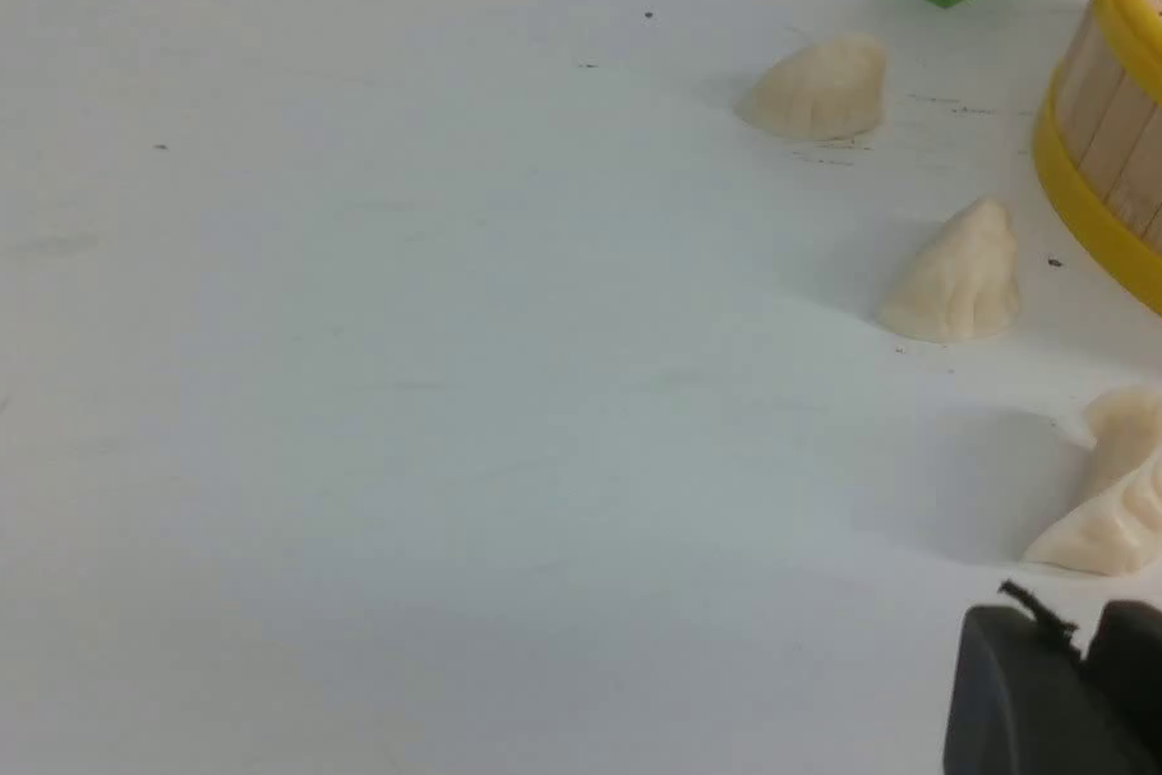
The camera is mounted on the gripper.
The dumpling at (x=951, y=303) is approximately 3.1cm in width.
